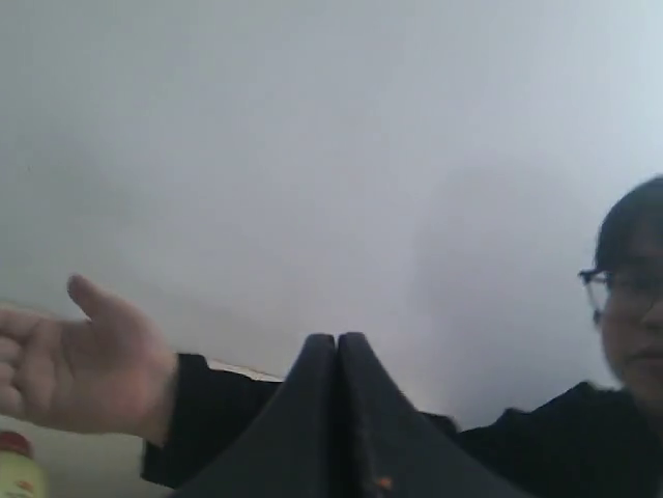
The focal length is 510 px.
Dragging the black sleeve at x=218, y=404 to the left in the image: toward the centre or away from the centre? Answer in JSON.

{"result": "away from the centre"}

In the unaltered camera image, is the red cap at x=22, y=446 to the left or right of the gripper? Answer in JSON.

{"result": "left"}

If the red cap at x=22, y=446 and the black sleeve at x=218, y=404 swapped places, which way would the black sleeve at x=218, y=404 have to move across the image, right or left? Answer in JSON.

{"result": "left"}

